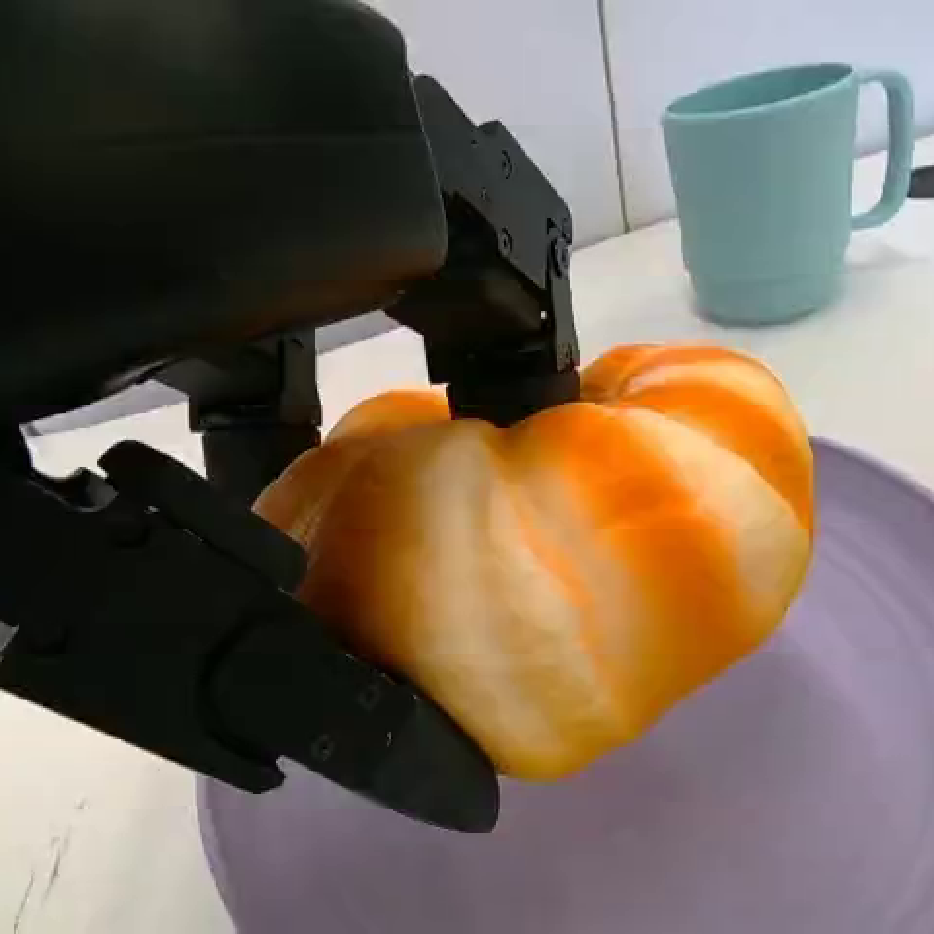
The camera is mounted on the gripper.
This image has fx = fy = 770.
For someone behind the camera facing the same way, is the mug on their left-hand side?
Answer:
no
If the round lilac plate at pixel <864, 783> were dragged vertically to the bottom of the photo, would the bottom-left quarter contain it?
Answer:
no
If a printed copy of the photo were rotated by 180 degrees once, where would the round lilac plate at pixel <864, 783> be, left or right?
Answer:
left
